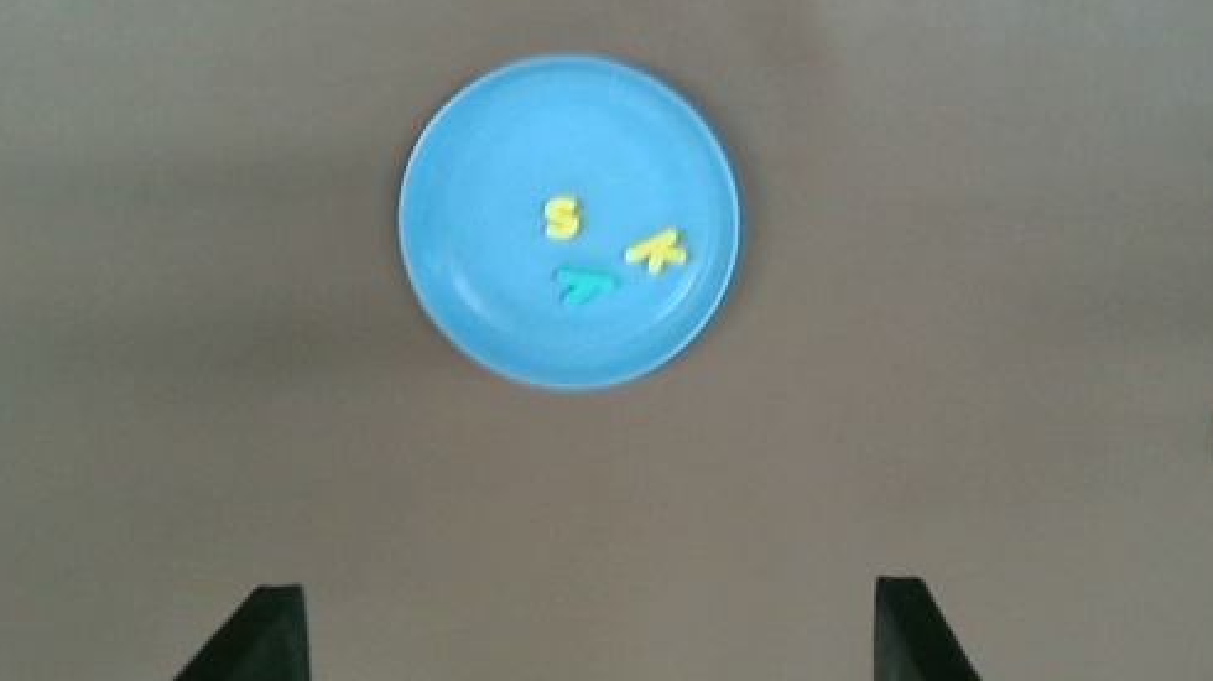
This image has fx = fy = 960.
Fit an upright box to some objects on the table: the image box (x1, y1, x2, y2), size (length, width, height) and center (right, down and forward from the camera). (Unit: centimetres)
1. blue plate: [399, 54, 740, 389]; [19.3, 19.3, 1.9]; [-2.1, -6.9, 57.1] cm

